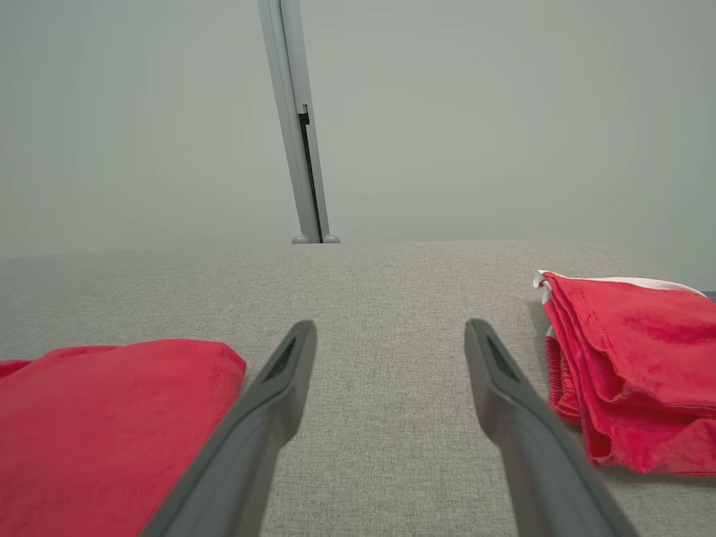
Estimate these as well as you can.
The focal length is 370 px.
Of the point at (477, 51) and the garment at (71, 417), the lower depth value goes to the garment at (71, 417).
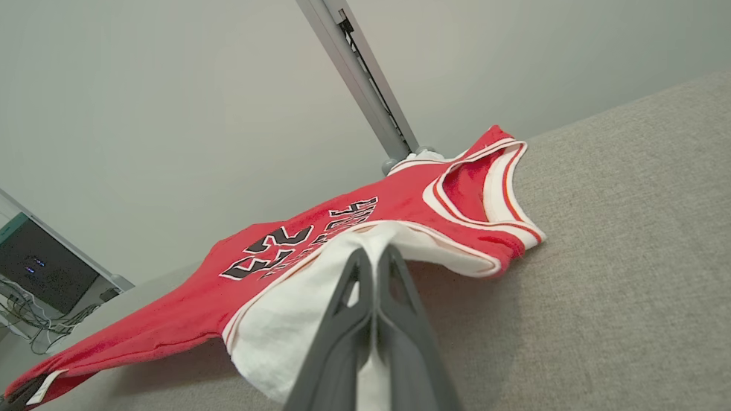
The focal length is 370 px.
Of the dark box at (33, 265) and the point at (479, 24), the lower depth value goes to the point at (479, 24).
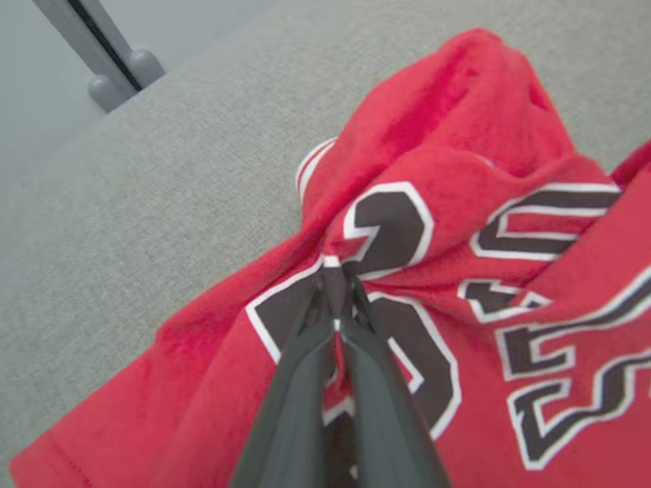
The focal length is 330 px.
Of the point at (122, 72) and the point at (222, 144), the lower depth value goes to the point at (222, 144).
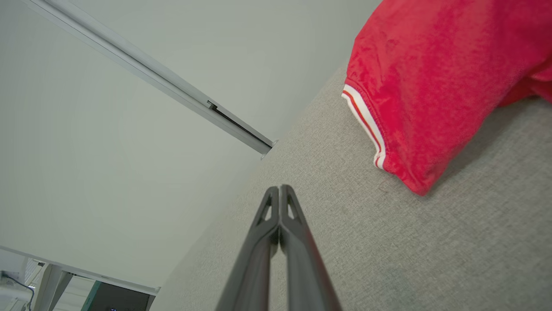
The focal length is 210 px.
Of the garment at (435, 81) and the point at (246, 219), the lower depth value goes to the garment at (435, 81).
